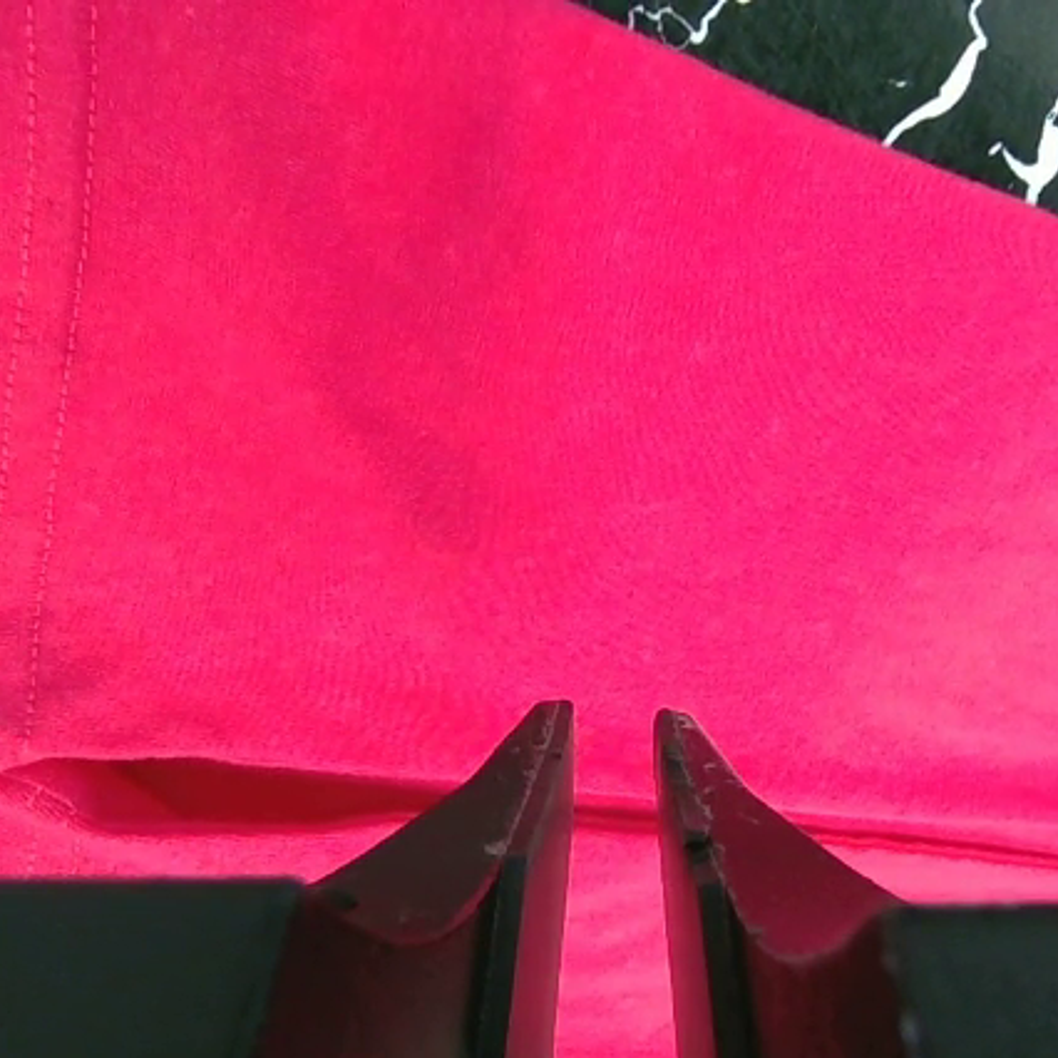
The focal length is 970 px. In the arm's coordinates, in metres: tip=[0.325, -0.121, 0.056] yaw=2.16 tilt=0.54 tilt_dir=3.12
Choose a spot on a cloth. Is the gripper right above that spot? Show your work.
Cloth: pixel (577, 373)
Where the gripper would land: (543, 614)
Gap right in the image: about 0.007 m
Gap up in the image: about 0.046 m
Image right, in the arm's axes = (cos(yaw), sin(yaw)) = (cos(2.16), sin(2.16)) = (-0.556, 0.831)
Image up, in the arm's axes = (-sin(yaw), cos(yaw)) = (-0.831, -0.556)
Move = gap right * image right + gap up * image up = 0.007 * (-0.556, 0.831) + 0.046 * (-0.831, -0.556) = (-0.042, -0.020) m
Target = tip + move = (0.325, -0.121) + (-0.042, -0.020) = (0.283, -0.141) m
Length of the move = sqrt((-0.042)^2 + (-0.020)^2) = 0.047 m
Lined up (within 0.02 m)? 0.047 >= 0.02, so no
